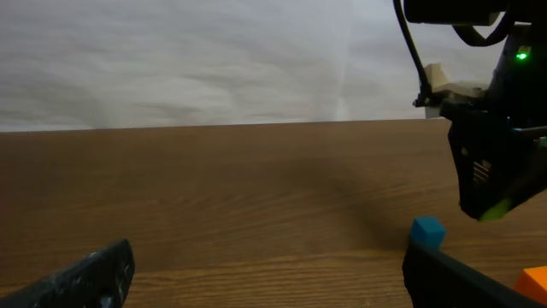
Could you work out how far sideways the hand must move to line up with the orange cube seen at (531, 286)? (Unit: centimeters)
20.3 cm right, roughly.
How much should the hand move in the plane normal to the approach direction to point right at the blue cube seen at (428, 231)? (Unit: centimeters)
Move 17.5 cm right and 14.8 cm down.
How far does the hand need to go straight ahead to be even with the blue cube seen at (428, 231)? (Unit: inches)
Approximately 7.3 in.
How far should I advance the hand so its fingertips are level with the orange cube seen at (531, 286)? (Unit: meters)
That'd be 0.091 m.
